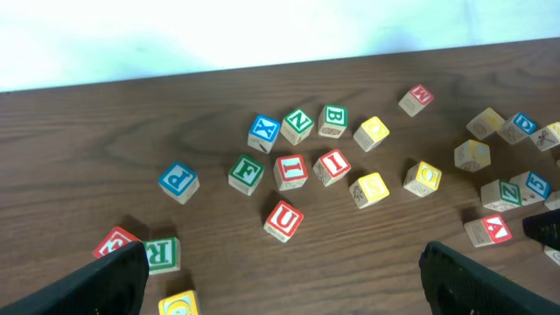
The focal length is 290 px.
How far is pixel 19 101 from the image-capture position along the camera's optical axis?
1.106ft

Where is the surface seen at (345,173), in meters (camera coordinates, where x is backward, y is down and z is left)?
(-0.346, 0.019, -0.077)

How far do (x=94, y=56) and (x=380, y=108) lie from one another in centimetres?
38.4

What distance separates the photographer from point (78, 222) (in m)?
0.290

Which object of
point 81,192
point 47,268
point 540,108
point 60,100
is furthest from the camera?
point 540,108

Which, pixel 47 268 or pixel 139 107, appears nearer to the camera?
pixel 47 268

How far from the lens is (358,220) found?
0.343 m

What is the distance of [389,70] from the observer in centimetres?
46.5

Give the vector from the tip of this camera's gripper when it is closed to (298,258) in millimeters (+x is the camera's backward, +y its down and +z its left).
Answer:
(-217, 77, -19)

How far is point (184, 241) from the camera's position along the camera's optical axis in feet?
0.983

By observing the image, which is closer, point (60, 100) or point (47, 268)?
point (47, 268)

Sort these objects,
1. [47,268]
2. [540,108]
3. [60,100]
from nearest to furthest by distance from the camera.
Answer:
1. [47,268]
2. [60,100]
3. [540,108]

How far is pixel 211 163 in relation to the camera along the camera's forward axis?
0.343m

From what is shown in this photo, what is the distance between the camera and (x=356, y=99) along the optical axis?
425 mm

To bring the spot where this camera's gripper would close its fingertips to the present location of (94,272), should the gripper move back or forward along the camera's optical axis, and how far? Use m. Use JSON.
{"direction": "back", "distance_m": 0.023}

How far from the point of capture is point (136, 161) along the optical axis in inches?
12.94

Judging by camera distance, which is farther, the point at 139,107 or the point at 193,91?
the point at 193,91

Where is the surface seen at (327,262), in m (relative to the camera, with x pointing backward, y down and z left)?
(-0.315, 0.117, -0.051)

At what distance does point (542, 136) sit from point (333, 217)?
14.53 inches

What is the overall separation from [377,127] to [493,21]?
33.0 centimetres

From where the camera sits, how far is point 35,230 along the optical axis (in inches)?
11.05

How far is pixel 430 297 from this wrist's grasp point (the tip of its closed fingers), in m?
0.048

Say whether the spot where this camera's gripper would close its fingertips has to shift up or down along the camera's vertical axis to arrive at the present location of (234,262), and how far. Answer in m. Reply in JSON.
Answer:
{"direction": "down", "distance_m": 0.076}

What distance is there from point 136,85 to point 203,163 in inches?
5.74

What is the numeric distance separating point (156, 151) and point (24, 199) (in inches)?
5.32

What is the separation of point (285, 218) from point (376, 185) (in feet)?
0.383

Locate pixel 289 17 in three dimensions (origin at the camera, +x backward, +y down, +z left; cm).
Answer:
(-36.3, -18.0, -0.9)
